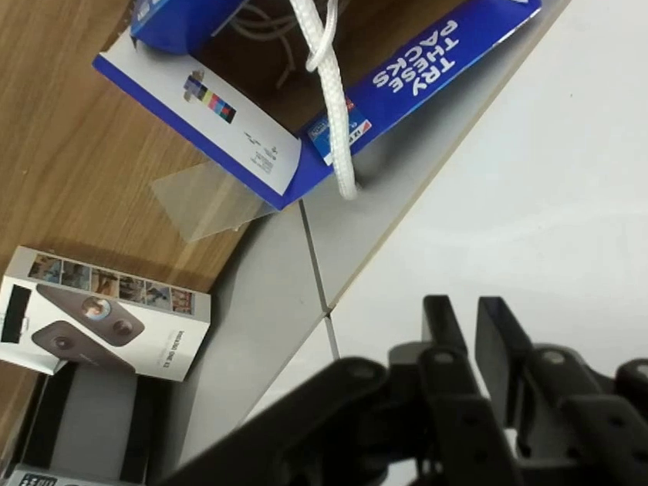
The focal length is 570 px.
* **the surface at (167, 104) distance from the surface at (272, 389):** 28.3 centimeters
* **the surface at (113, 122) distance from the surface at (523, 399):** 58.5 centimeters
* **the surface at (518, 69) distance from the surface at (526, 282):** 16.9 centimeters
* **estimated depth of the surface at (518, 69):** 39.7 centimeters
